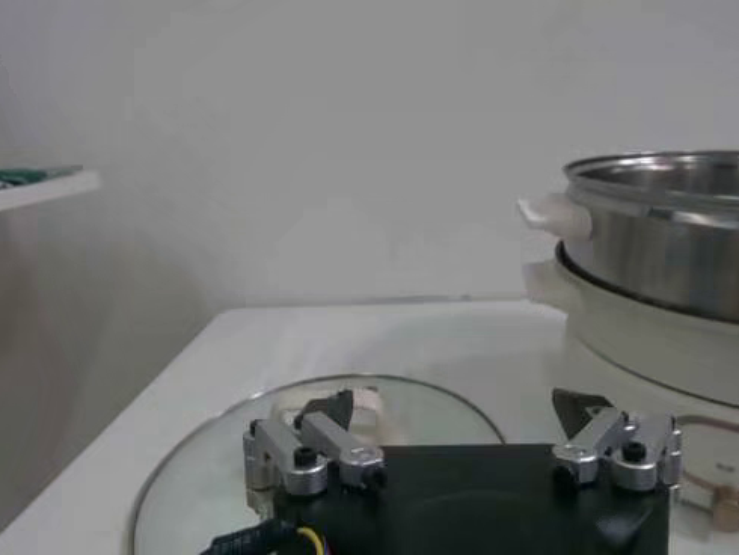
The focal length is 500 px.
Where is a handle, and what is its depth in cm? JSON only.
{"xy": [549, 213], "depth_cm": 36.5}
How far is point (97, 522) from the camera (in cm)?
35.1
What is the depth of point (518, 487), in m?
0.148
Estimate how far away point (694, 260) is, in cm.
28.6
